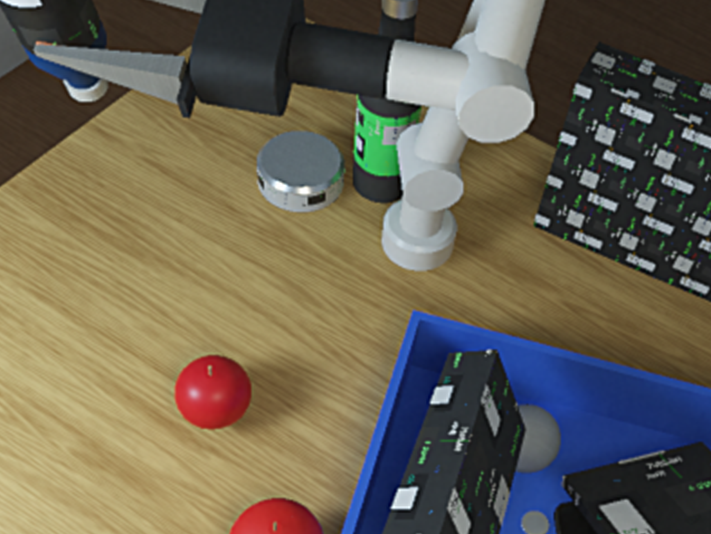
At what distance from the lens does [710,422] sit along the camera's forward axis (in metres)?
0.778

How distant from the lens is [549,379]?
797 mm

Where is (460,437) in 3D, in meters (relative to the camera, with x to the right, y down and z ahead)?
(0.071, 0.116, 0.638)

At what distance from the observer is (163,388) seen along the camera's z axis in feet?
2.692

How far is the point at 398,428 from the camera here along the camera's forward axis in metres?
0.802

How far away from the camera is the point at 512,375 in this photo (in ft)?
2.652

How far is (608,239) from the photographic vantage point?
91.3 cm

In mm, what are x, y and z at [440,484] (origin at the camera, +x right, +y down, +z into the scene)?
(55, 141, 609)

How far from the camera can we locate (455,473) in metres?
0.612

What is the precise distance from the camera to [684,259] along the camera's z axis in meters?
0.882

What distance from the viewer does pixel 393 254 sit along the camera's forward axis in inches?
35.59

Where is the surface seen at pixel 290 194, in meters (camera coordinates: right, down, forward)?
(-0.061, -0.069, 0.925)
